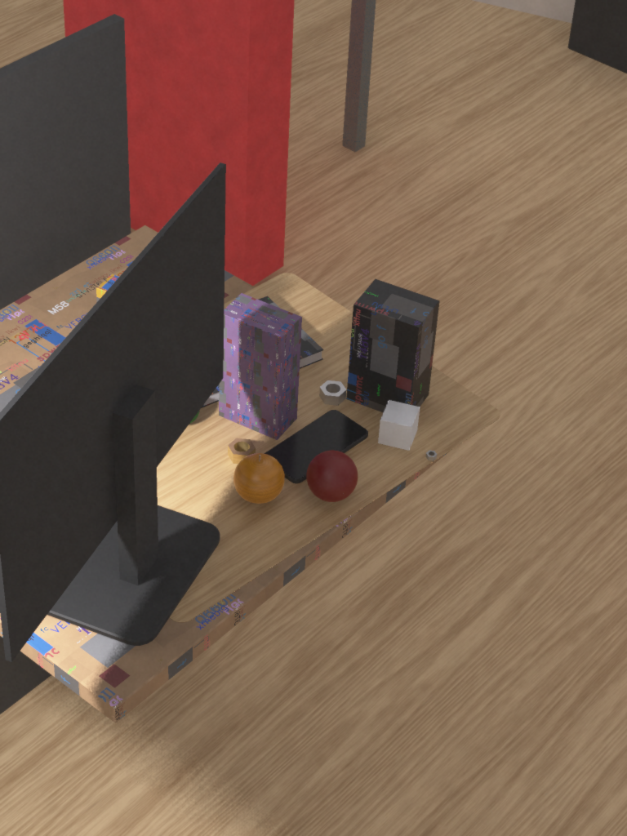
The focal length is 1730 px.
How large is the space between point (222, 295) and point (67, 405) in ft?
1.306

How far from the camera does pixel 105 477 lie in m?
1.977

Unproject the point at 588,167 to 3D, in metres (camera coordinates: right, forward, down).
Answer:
(0.724, 4.558, -0.659)

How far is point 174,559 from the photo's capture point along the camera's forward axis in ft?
7.030

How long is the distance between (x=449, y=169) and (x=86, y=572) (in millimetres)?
2623

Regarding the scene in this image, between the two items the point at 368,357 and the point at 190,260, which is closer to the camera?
the point at 190,260

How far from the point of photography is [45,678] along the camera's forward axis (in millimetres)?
3175

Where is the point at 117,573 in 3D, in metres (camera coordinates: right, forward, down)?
(-0.241, 2.121, 0.191)

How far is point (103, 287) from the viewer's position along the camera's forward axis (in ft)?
7.503

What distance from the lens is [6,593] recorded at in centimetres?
181.4

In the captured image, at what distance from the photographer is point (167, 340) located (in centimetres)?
203.2

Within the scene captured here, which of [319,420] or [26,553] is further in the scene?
[319,420]

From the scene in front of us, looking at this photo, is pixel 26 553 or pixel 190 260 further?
pixel 190 260

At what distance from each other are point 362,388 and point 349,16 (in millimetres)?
2973

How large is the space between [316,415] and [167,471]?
0.230m

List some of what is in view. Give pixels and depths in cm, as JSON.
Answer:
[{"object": "box", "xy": [260, 366], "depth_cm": 226.4}, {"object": "monitor", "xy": [115, 443], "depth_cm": 196.5}]

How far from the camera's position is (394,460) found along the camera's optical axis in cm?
231.1

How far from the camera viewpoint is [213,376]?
222.0 centimetres
